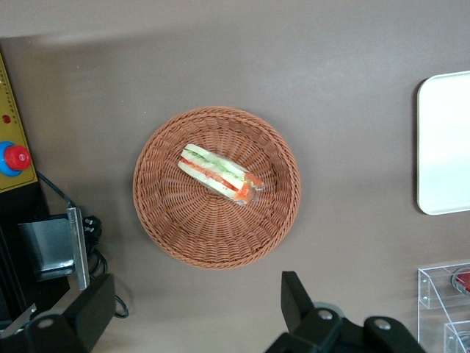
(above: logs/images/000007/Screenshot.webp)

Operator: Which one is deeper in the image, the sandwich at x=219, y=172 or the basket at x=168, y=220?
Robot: The basket.
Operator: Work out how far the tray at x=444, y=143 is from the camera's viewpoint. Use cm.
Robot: 54.3 cm.
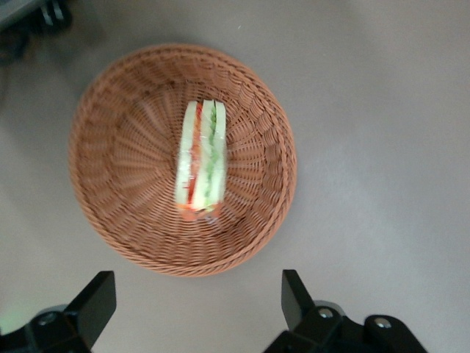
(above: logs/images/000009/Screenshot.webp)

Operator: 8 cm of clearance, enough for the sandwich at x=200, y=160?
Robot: Yes.
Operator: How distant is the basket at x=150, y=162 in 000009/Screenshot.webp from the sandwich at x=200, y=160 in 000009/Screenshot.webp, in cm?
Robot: 12.9 cm.
